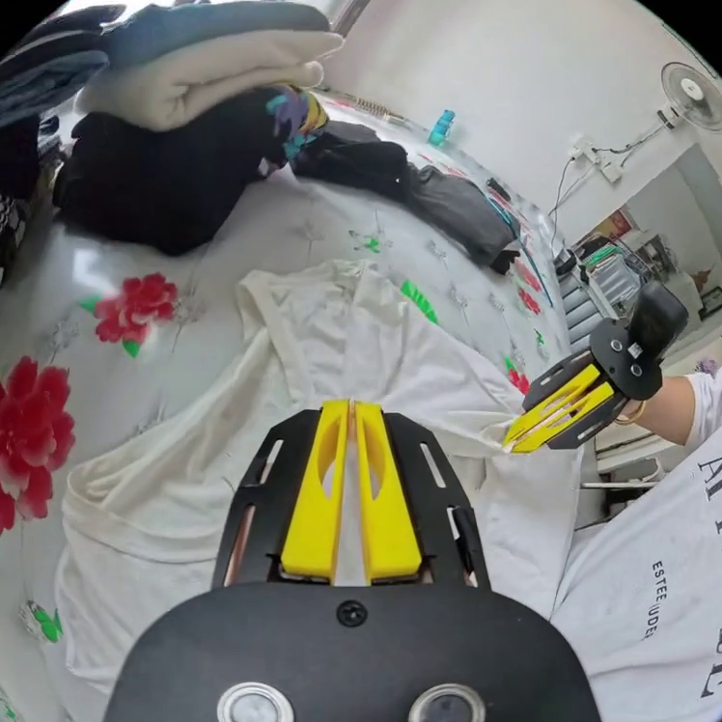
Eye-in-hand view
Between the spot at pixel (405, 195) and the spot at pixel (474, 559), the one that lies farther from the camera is the spot at pixel (405, 195).
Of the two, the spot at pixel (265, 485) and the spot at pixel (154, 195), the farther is the spot at pixel (154, 195).
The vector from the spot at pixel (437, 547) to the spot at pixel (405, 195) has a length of 52 centimetres.
